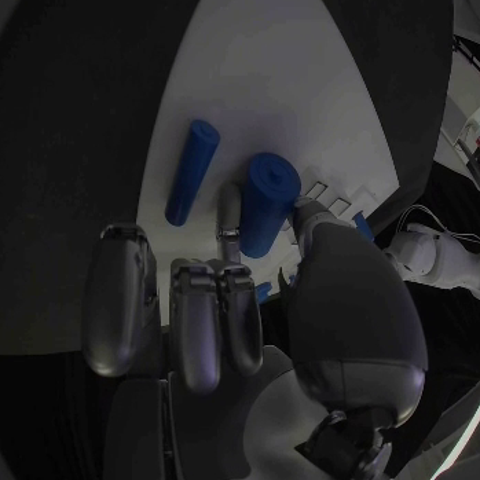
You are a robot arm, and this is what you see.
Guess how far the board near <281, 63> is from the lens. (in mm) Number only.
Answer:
71
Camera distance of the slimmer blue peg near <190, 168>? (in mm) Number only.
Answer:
77
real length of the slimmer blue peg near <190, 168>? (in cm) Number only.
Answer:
4.9
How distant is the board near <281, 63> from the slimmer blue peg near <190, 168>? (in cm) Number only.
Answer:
5.7
